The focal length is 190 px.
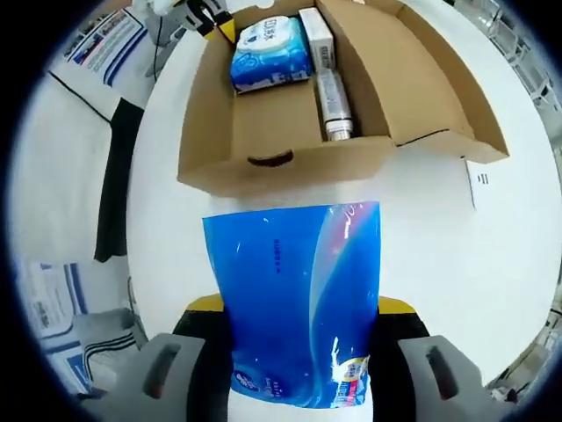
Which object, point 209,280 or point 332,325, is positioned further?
point 209,280

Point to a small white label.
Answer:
(480, 179)

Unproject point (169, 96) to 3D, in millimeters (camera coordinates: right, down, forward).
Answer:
(-251, -239, 252)

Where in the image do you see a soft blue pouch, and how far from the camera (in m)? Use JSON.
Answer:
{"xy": [293, 299], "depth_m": 0.074}

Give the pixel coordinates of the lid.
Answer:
[430, 78]

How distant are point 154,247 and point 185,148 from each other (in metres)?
0.197

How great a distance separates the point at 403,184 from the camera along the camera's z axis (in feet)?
0.573

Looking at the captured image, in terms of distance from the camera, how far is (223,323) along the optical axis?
0.231 feet

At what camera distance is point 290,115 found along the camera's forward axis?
196mm

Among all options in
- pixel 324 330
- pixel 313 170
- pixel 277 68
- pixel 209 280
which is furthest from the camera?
pixel 209 280

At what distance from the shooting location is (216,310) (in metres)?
0.079

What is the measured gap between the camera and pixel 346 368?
68 mm

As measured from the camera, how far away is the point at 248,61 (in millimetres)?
159

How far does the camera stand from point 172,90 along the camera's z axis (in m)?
0.253

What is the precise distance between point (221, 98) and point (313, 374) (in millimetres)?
267

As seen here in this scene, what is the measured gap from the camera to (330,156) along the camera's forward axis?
0.111m

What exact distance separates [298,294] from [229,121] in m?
0.215

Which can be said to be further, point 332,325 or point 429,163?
point 429,163

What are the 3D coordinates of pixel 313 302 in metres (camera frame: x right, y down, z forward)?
(0.008, 0.038, 0.073)

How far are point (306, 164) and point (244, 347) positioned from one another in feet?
0.389
